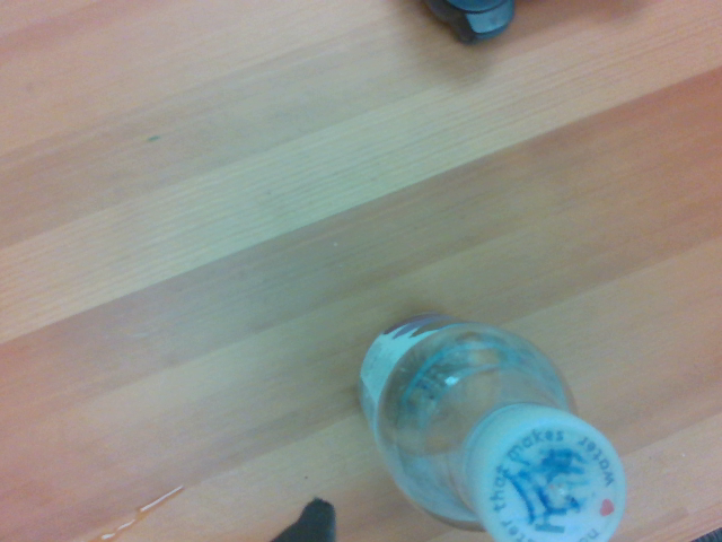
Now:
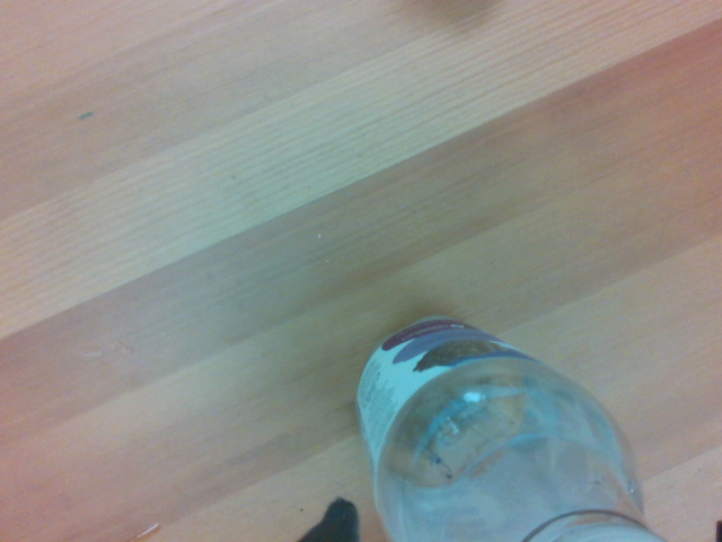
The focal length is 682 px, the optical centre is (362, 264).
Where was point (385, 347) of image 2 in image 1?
[385, 332]
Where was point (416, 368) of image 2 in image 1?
[412, 336]
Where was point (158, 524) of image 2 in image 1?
[184, 483]
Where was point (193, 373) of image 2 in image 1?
[223, 354]
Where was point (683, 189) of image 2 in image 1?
[643, 222]
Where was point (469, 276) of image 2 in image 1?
[460, 285]
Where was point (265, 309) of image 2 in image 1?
[286, 304]
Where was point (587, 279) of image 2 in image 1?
[559, 293]
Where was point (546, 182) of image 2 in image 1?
[527, 210]
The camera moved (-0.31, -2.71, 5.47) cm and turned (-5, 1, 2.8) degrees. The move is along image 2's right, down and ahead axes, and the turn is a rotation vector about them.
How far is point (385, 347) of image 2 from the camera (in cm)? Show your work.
Same point in image 1: (385, 332)
Lens distortion: small
Without the rotation = (385, 332) rotated by (5, -1, -2.8) degrees = (375, 271)
Parallax in y = 271 - 347 = -76 px
Pixels from centre = 271 - 264 = 7 px
Depth = (focal length × move down - pixels from centre × move ahead) / parallax = (682 × (-2.71) - 7 × 5.47) / (-76) = (-1848.22 - 38.29) / (-76) = -1886.51 / (-76) = 24.8 cm
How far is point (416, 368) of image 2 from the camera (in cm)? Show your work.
Same point in image 1: (412, 336)
Lens distortion: small
Without the rotation = (412, 336) rotated by (5, -1, -2.8) degrees = (402, 274)
Parallax in y = 274 - 368 = -94 px
Pixels from centre = 274 - 264 = 10 px
Depth = (focal length × move down - pixels from centre × move ahead) / parallax = (682 × (-2.71) - 10 × 5.47) / (-94) = (-1848.22 - 54.7) / (-94) = -1902.92 / (-94) = 20.2 cm
